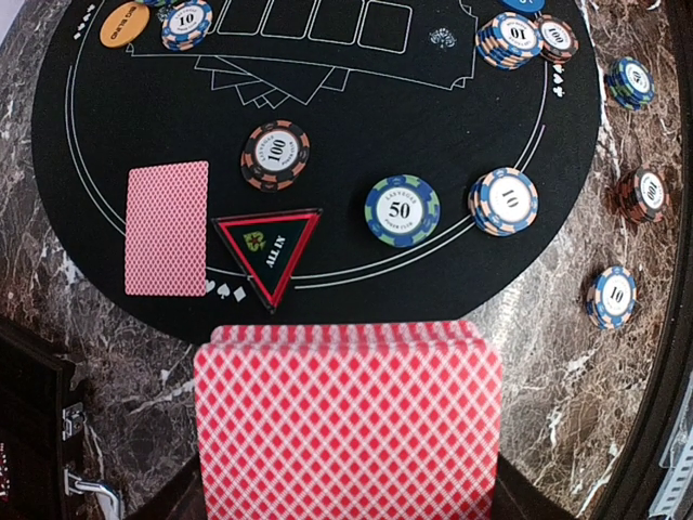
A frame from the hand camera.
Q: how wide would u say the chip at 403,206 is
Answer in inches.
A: 1.6 inches
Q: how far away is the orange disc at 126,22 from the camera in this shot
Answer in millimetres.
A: 232 millimetres
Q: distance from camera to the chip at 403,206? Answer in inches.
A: 8.1 inches
